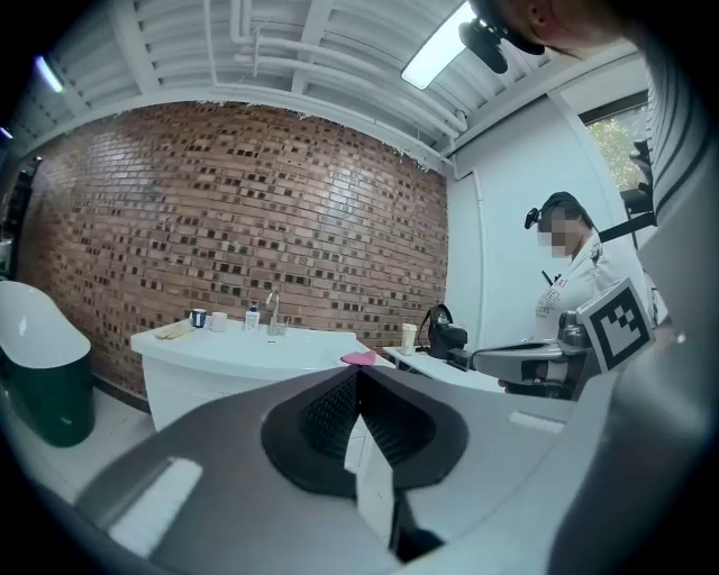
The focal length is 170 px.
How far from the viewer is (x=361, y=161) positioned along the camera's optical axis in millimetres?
1203

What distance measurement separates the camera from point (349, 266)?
1.145 m

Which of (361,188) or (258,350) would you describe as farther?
(361,188)

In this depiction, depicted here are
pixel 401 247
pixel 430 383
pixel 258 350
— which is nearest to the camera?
pixel 430 383

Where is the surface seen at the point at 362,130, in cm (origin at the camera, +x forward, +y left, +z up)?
(121.8, -2.6, 138.6)

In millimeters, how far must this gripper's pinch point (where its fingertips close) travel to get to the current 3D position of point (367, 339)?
1131

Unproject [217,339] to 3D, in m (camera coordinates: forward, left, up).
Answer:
(0.633, 0.661, -0.259)

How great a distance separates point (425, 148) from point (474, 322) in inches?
65.58

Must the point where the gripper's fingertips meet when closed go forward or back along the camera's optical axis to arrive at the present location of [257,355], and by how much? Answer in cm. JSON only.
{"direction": "forward", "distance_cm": 47.8}

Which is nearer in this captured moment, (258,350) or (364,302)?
(258,350)

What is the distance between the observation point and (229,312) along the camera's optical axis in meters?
0.845

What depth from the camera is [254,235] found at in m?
0.909

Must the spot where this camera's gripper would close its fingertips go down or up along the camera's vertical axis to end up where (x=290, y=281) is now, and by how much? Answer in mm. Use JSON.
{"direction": "up", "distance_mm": 72}

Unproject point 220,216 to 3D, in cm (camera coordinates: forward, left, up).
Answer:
(82.2, 84.3, 41.6)

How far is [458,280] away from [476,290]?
0.207 metres

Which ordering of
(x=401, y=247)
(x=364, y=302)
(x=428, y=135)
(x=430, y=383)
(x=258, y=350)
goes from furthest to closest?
(x=428, y=135), (x=401, y=247), (x=364, y=302), (x=258, y=350), (x=430, y=383)

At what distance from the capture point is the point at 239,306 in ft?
2.857

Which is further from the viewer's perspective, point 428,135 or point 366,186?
point 428,135

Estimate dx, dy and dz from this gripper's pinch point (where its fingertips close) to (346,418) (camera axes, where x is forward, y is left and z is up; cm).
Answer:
(-2.5, 1.6, -2.7)

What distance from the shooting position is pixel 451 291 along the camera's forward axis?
1.465 m

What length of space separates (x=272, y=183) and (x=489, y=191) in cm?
172.0

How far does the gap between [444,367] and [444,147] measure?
222.1 cm

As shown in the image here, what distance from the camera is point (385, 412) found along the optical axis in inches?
3.01

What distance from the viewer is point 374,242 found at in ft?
4.021

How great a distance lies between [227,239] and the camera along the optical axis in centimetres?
84.4

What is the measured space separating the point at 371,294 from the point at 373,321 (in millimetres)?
197

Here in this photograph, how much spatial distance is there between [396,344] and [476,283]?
32.77 inches
